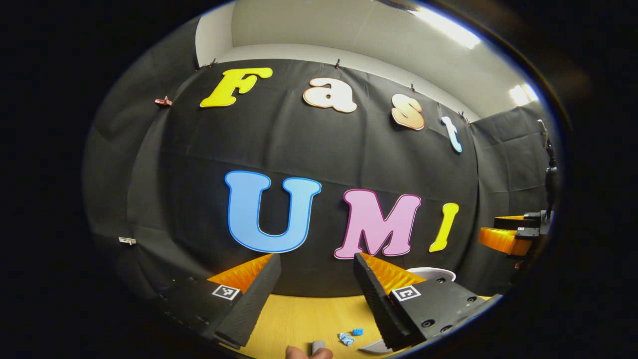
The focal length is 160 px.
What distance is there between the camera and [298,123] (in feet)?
1.668

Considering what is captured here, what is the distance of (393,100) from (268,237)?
0.835m

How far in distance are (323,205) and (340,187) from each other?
8.2cm

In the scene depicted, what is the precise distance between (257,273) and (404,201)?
0.574m

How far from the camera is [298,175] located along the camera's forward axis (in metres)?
0.492

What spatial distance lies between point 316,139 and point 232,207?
0.377 metres

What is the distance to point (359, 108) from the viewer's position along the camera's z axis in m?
0.555

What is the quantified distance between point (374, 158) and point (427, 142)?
325mm

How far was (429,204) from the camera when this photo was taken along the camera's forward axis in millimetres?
555

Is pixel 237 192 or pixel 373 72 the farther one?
pixel 373 72

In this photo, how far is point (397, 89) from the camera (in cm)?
61.6

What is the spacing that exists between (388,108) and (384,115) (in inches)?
3.01

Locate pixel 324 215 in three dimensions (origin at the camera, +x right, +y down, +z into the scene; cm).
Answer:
(2.0, 11.5, 49.6)

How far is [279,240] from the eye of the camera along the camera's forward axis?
46.8cm

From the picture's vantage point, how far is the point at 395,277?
8.4 centimetres

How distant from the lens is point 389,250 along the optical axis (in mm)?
518

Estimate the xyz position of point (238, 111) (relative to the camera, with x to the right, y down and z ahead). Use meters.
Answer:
(-0.308, -0.315, 0.501)

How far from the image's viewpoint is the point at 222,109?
50.0 cm

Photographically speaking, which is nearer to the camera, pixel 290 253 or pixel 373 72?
pixel 290 253

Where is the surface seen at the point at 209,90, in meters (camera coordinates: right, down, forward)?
(-0.531, -0.516, 0.513)
